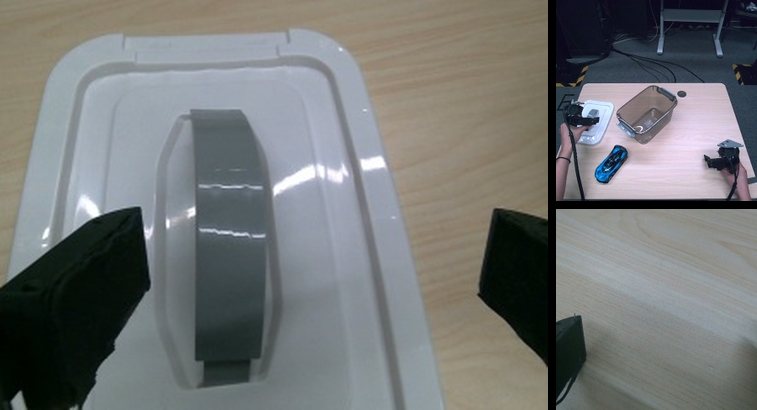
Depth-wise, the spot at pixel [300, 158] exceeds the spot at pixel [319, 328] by 30 mm.
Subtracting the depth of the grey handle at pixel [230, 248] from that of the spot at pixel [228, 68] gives 80 mm.
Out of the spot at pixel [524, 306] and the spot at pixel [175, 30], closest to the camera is the spot at pixel [524, 306].
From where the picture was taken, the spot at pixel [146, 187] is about 180 mm away.
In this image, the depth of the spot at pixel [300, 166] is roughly 185 mm.
